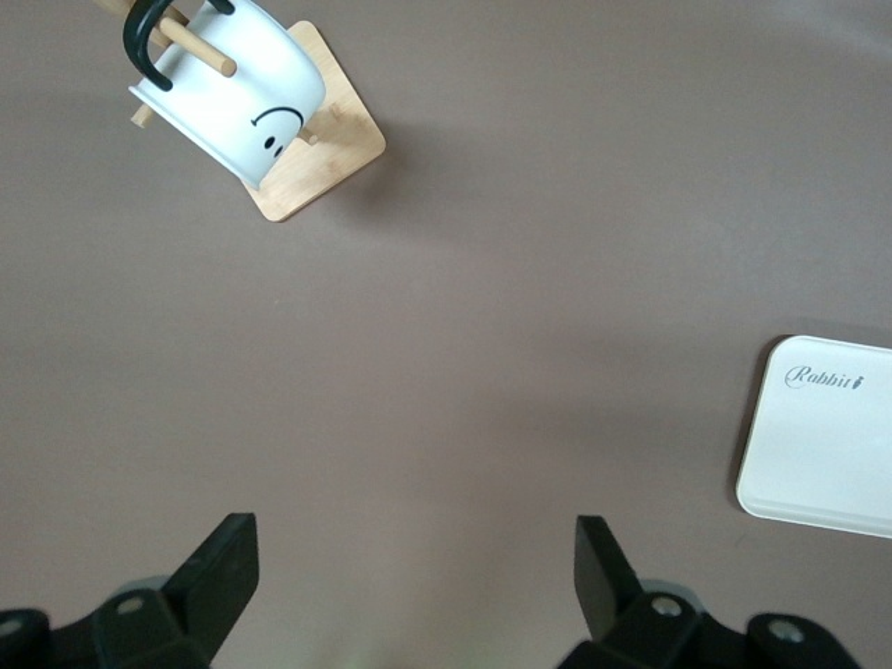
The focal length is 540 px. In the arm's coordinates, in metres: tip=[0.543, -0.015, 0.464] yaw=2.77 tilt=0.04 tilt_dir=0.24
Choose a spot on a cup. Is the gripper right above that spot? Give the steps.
Cup: pixel (243, 117)
Where the gripper would land: (456, 348)
Offset right in the picture ≈ -0.116 m
Offset up in the picture ≈ 0.179 m
Picture right, in the arm's axes = (cos(yaw), sin(yaw)) = (cos(2.77), sin(2.77)) = (-0.932, 0.363)
Picture up, in the arm's axes = (-sin(yaw), cos(yaw)) = (-0.363, -0.932)
Move = offset right × picture right + offset up × picture up = -0.116 × (-0.932, 0.363) + 0.179 × (-0.363, -0.932) = (0.043, -0.209) m
Target = tip + move = (0.543, -0.015) + (0.043, -0.209) = (0.586, -0.224) m
Length of the move = √(0.043² + (-0.209)²) = 0.213 m
Lined up (within 0.02 m)? 0.213 ≥ 0.02, so no
